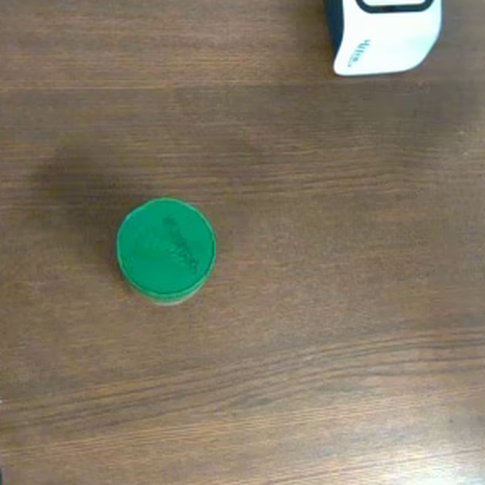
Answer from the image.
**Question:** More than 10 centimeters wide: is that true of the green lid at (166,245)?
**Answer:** No

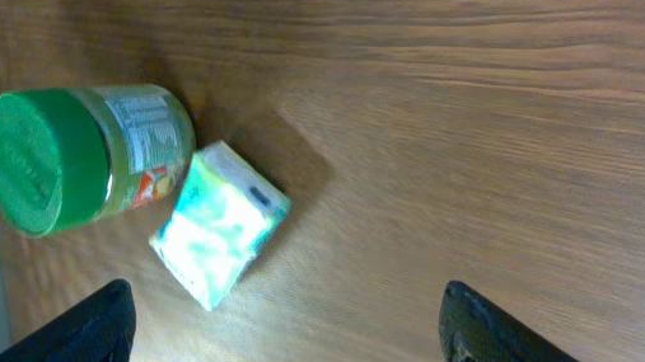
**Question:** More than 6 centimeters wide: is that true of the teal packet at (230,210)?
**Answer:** No

